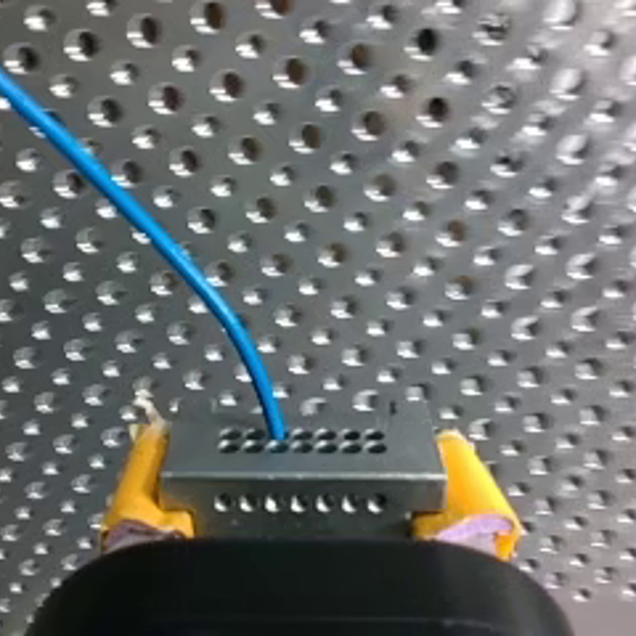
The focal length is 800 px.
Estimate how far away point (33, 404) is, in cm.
30.7
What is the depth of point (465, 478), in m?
0.133
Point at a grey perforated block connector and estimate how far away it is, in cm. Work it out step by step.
Location: (337, 483)
Edges: (162, 481), (440, 466)
Apparent span = √((440 − 162)² + (481 − 466)²) = 278 px
Physical span ≈ 4.3 cm
Distance from the camera = focal length × physical span / apparent span = 800 × 4.3 / 278 = 12.4 cm
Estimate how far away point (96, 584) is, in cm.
8.8
